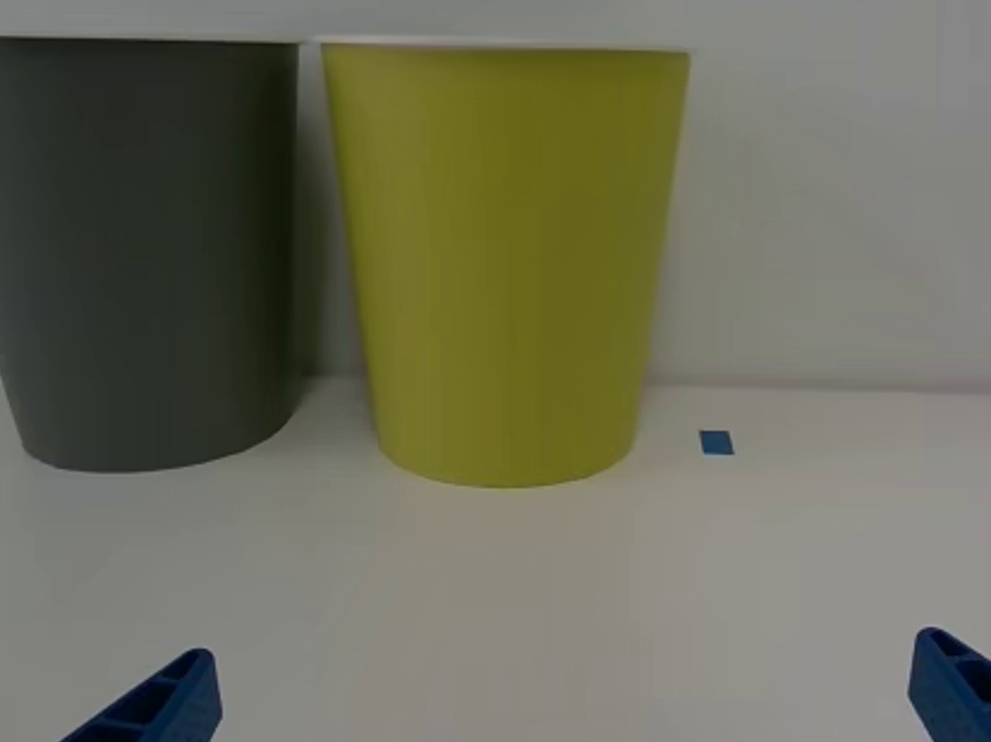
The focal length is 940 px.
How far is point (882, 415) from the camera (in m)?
0.638
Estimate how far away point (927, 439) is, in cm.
59.9
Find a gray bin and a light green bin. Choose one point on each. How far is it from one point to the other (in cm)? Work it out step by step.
Gray bin: pixel (142, 250), depth ≈ 47.2 cm
Light green bin: pixel (506, 264), depth ≈ 45.9 cm
Difference across the image ≈ 18.5 cm
Depth difference = 47.2 - 45.9 = 1.3 cm
Total distance = sqrt(difference across the image^2 + depth difference^2) = sqrt(18.5^2 + 1.3^2) = 18.5 cm
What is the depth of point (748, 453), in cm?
56.8
